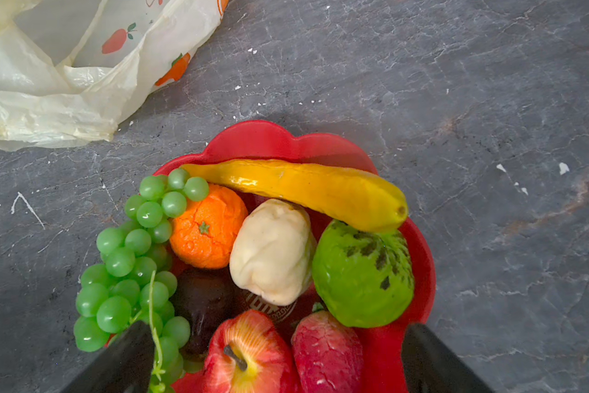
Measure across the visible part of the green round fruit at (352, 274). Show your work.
Physical size ≈ 6.5 cm
Edge pixels: (312, 267), (413, 286)
Apparent size = √((413 - 312)² + (286 - 267)²) = 103 px
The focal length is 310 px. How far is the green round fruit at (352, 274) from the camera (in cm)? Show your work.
Distance = focal length × physical size / apparent size = 310 × 6.5 / 103 = 19.6 cm
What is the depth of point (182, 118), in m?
0.371
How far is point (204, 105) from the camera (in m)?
0.372
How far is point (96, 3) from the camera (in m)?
0.497
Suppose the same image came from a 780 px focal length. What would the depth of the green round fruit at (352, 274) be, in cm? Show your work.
Distance = focal length × physical size / apparent size = 780 × 6.5 / 103 = 49.2 cm
